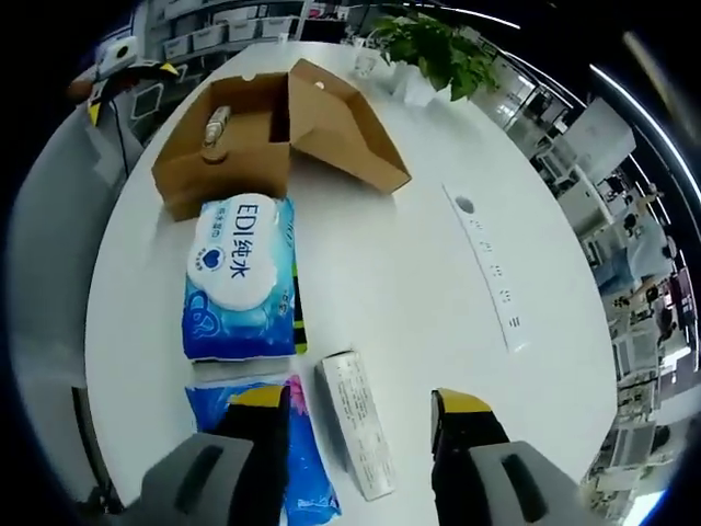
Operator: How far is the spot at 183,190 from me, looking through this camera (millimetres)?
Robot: About 178 mm from the camera.
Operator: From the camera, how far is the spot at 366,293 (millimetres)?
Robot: The camera is 245 mm from the spot at 366,293.
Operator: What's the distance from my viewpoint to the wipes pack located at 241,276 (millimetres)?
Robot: I'd say 147 mm.
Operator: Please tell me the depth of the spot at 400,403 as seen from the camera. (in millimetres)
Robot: Its depth is about 206 mm.
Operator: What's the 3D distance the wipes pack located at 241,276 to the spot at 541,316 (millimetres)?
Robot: About 439 mm, straight-line.
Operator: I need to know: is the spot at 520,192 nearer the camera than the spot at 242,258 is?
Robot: No.
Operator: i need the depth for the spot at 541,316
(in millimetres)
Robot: Approximately 315 mm.
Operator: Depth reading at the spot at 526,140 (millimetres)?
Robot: 3082 mm from the camera.
